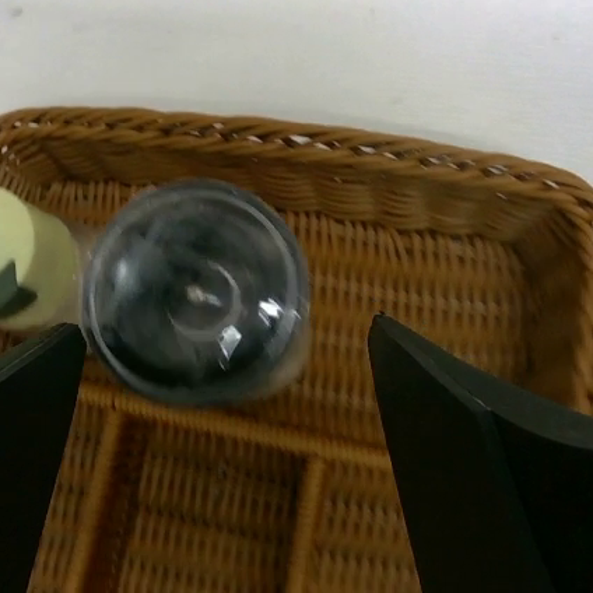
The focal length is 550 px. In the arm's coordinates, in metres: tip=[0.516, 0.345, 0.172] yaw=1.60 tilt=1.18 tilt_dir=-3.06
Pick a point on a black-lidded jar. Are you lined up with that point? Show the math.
Black-lidded jar: at (196, 288)
Spot straight below the gripper: (224, 333)
Error right in the picture ≈ -0.006 m
Error up in the picture ≈ 0.012 m
Picture right, in the arm's axes = (cos(yaw), sin(yaw)) = (cos(1.60), sin(1.60)) = (-0.029, 1.000)
Picture up, in the arm's axes = (-sin(yaw), cos(yaw)) = (-1.000, -0.029)
Move = error right × picture right + error up × picture up = -0.006 × (-0.029, 1.000) + 0.012 × (-1.000, -0.029) = (-0.012, -0.006) m
New position = tip + move = (0.516, 0.345) + (-0.012, -0.006) = (0.504, 0.339) m
Length of the move = √((-0.012)² + (-0.006)²) = 0.013 m
Lined up (within 0.02 m)? 0.013 < 0.02, so yes
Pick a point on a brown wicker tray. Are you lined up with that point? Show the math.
Brown wicker tray: at (520, 202)
Spot straight below the gripper: (224, 333)
Error right in the picture ≈ 0.112 m
Error up in the picture ≈ 0.064 m
Picture right, in the arm's axes = (cos(yaw), sin(yaw)) = (cos(1.60), sin(1.60)) = (-0.029, 1.000)
Picture up, in the arm's axes = (-sin(yaw), cos(yaw)) = (-1.000, -0.029)
Move = error right × picture right + error up × picture up = 0.112 × (-0.029, 1.000) + 0.064 × (-1.000, -0.029) = (-0.067, 0.110) m
New position = tip + move = (0.516, 0.345) + (-0.067, 0.110) = (0.449, 0.455) m
Length of the move = √((-0.067)² + 0.110²) = 0.129 m
Lined up (within 0.02 m)? 0.129 ≥ 0.02, so no
